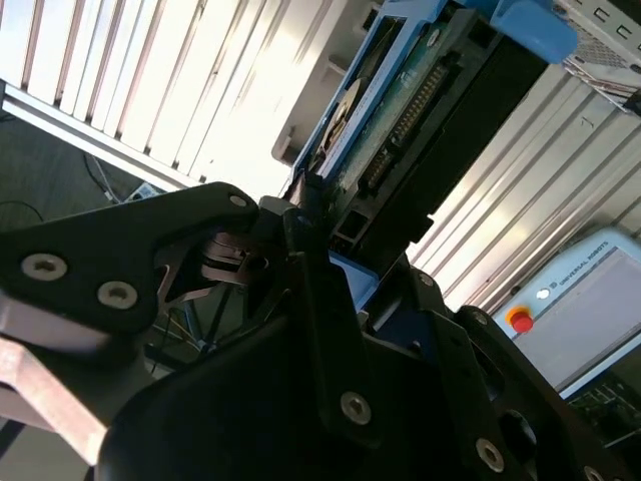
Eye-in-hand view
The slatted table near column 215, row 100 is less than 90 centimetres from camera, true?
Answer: yes
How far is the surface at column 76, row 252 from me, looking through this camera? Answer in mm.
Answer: The distance from the camera to the surface at column 76, row 252 is 74 millimetres.
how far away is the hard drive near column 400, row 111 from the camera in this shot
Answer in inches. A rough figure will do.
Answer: From the viewpoint of this photo, the hard drive near column 400, row 111 is 4 inches away.
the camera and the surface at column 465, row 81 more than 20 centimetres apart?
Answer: no
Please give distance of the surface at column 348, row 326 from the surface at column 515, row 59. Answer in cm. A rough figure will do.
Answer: The 3D distance between the surface at column 348, row 326 and the surface at column 515, row 59 comes to 8 centimetres.
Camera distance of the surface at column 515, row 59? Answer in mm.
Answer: The camera sees the surface at column 515, row 59 at a depth of 100 millimetres.
